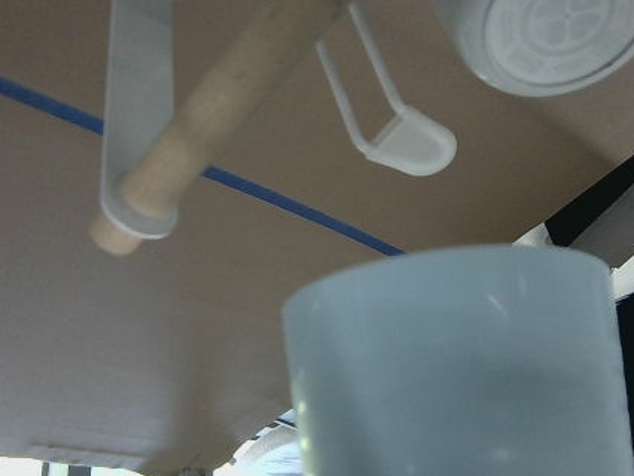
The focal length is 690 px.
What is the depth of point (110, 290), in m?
0.466
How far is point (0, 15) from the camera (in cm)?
30.4
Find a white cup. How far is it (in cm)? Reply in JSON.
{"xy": [457, 381], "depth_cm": 11.1}
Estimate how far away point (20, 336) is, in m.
0.483
